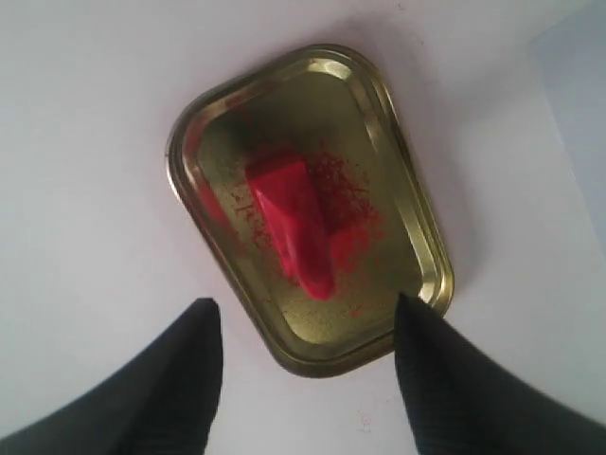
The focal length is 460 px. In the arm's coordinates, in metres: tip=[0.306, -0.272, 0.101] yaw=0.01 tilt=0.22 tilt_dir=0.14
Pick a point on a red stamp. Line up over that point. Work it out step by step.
Red stamp: at (291, 226)
Where the gripper would land: (275, 253)
Gap right in the image ≈ 0.003 m
Gap up in the image ≈ 0.015 m
Image right, in the arm's axes = (cos(yaw), sin(yaw)) = (cos(0.01), sin(0.01)) = (1.000, 0.010)
Image up, in the arm's axes = (-sin(yaw), cos(yaw)) = (-0.010, 1.000)
Move = gap right * image right + gap up * image up = 0.003 * (1.000, 0.010) + 0.015 * (-0.010, 1.000) = (0.003, 0.015) m
Goal = tip + move = (0.306, -0.272) + (0.003, 0.015) = (0.309, -0.257) m
Length of the move = sqrt(0.003^2 + 0.015^2) = 0.015 m
Already lined up (within 0.02 m)? 0.015 < 0.02, so yes
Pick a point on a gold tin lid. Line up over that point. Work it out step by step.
Gold tin lid: at (397, 180)
Where the gripper would land: (275, 253)
Gap right in the image ≈ 0.052 m
Gap up in the image ≈ 0.018 m
Image right, in the arm's axes = (cos(yaw), sin(yaw)) = (cos(0.01), sin(0.01)) = (1.000, 0.010)
Image up, in the arm's axes = (-sin(yaw), cos(yaw)) = (-0.010, 1.000)
Move = gap right * image right + gap up * image up = 0.052 * (1.000, 0.010) + 0.018 * (-0.010, 1.000) = (0.052, 0.019) m
Goal = tip + move = (0.306, -0.272) + (0.052, 0.019) = (0.358, -0.253) m
Length of the move = sqrt(0.052^2 + 0.019^2) = 0.055 m
Already lined up (within 0.02 m)? 0.055 >= 0.02, so no
